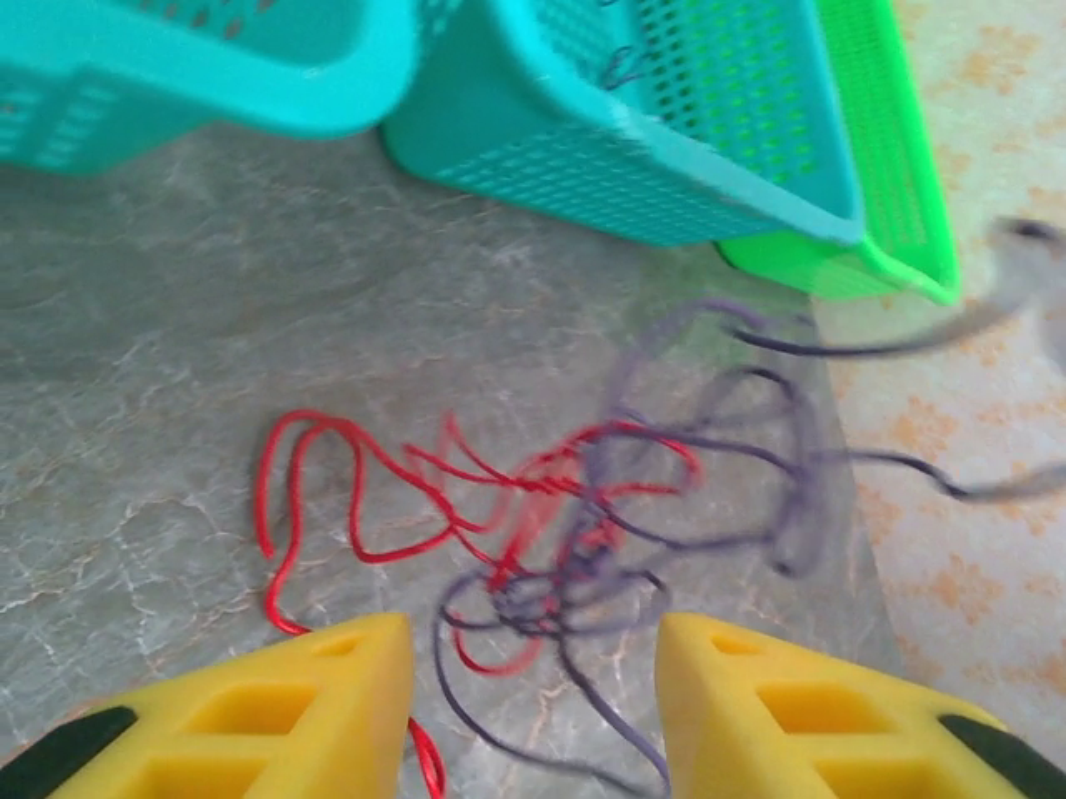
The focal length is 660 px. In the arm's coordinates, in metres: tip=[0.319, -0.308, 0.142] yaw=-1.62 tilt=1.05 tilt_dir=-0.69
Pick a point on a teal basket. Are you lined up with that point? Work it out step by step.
Teal basket: pixel (105, 79)
Spot straight below the gripper: (200, 632)
Gap right in the picture ≈ -0.061 m
Gap up in the picture ≈ 0.080 m
Picture right, in the arm's axes = (cos(yaw), sin(yaw)) = (cos(-1.62), sin(-1.62)) = (-0.049, -0.999)
Picture up, in the arm's axes = (-sin(yaw), cos(yaw)) = (0.999, -0.049)
Move = gap right · picture right + gap up · picture up = -0.061 · (-0.049, -0.999) + 0.080 · (0.999, -0.049) = (0.083, 0.057) m
New position = tip + move = (0.319, -0.308) + (0.083, 0.057) = (0.402, -0.251) m
Length of the move = √(0.083² + 0.057²) = 0.101 m
Lined up (within 0.02 m)? 0.101 ≥ 0.02, so no
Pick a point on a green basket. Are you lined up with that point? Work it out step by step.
Green basket: pixel (886, 267)
Spot straight below the gripper: (200, 632)
Gap right in the picture ≈ 0.325 m
Gap up in the picture ≈ 0.201 m
Picture right, in the arm's axes = (cos(yaw), sin(yaw)) = (cos(-1.62), sin(-1.62)) = (-0.049, -0.999)
Picture up, in the arm's axes = (-sin(yaw), cos(yaw)) = (0.999, -0.049)
Move = gap right · picture right + gap up · picture up = 0.325 · (-0.049, -0.999) + 0.201 · (0.999, -0.049) = (0.185, -0.335) m
New position = tip + move = (0.319, -0.308) + (0.185, -0.335) = (0.504, -0.643) m
Length of the move = √(0.185² + (-0.335)²) = 0.383 m
Lined up (within 0.02 m)? 0.383 ≥ 0.02, so no
